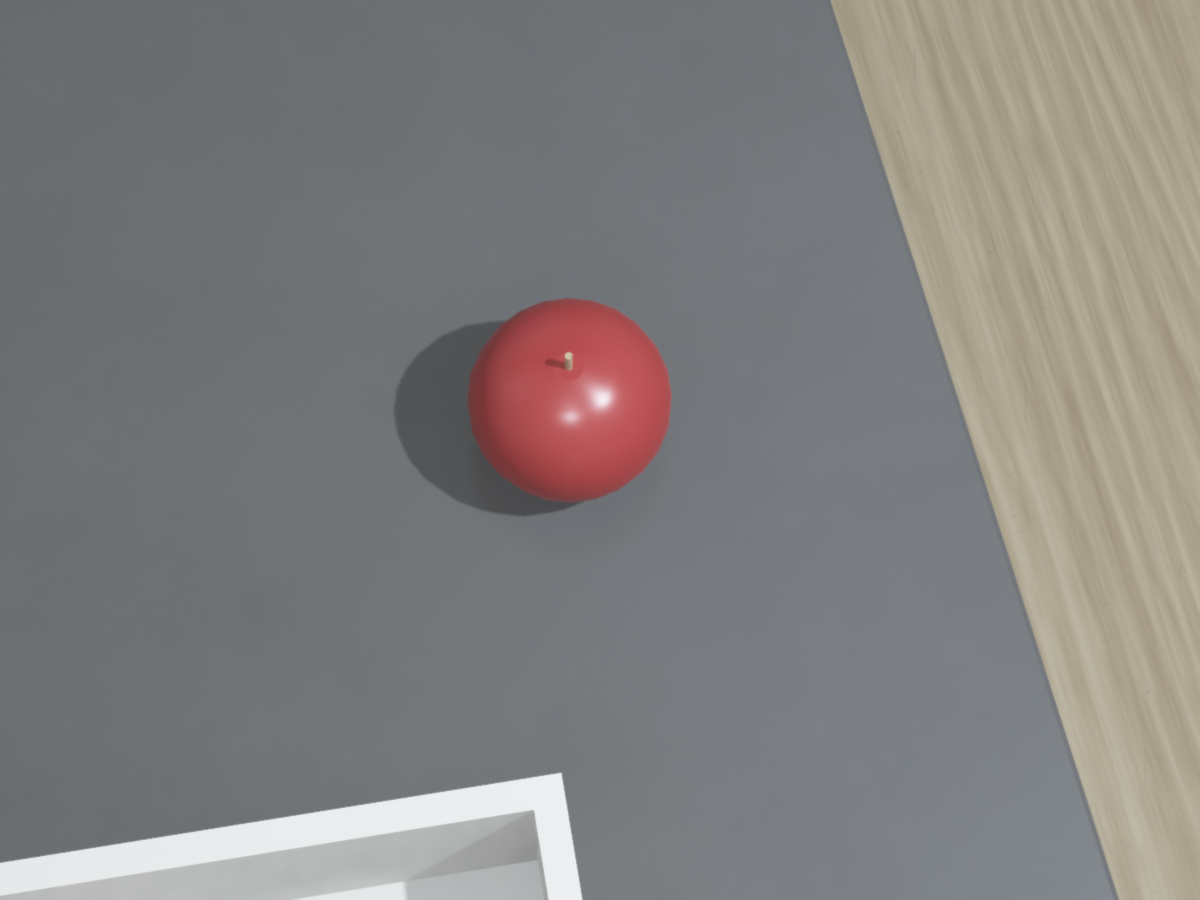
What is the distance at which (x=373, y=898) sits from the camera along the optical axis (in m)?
1.123

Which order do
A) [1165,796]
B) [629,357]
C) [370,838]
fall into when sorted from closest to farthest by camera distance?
1. [370,838]
2. [629,357]
3. [1165,796]

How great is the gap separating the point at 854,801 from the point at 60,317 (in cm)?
32.6

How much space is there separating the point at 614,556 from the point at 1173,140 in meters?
0.913

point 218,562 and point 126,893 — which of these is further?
point 218,562

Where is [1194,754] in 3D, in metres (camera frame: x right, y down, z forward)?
(0.327, 0.168, 1.864)

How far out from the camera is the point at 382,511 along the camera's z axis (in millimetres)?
1171

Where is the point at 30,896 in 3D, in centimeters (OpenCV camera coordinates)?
(-17.8, 13.9, 105.7)

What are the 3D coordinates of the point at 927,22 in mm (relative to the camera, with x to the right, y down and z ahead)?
(195, -254, 2013)

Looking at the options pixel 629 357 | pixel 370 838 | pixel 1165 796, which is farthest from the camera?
pixel 1165 796

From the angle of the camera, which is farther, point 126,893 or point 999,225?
point 999,225

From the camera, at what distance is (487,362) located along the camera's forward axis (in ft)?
3.719

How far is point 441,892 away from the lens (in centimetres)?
112.3

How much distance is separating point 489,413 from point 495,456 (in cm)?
1.6

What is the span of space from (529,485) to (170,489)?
0.130m

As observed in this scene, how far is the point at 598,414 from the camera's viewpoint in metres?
1.119

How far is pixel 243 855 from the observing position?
105.4 centimetres

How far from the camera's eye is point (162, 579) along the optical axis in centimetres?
116.3

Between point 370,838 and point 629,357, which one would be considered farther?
point 629,357

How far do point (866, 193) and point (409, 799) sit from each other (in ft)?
0.969

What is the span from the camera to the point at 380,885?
1.124 metres

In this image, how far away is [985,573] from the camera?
1164 mm

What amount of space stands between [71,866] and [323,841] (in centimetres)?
7.9
